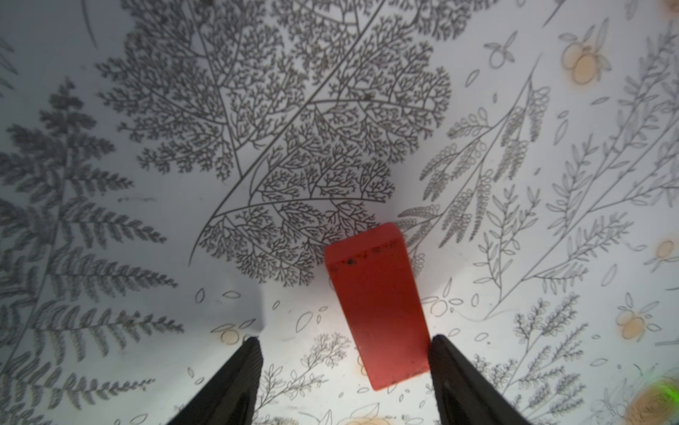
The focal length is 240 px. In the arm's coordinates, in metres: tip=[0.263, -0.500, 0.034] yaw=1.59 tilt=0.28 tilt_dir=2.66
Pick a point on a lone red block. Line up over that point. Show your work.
Lone red block: at (379, 305)
Going straight down, the gripper lands at: (339, 324)
Error right in the picture ≈ 0.013 m
Error up in the picture ≈ 0.019 m
Picture right, in the arm's axes = (cos(yaw), sin(yaw)) = (cos(1.59), sin(1.59)) = (-0.019, 1.000)
Picture up, in the arm's axes = (-sin(yaw), cos(yaw)) = (-1.000, -0.019)
Move = error right × picture right + error up × picture up = 0.013 × (-0.019, 1.000) + 0.019 × (-1.000, -0.019) = (-0.019, 0.013) m
New position = tip + move = (0.263, -0.500) + (-0.019, 0.013) = (0.244, -0.487) m
Distance to move = √((-0.019)² + 0.013²) = 0.023 m
Lined up to begin with (within 0.02 m)? 0.023 ≥ 0.02, so no
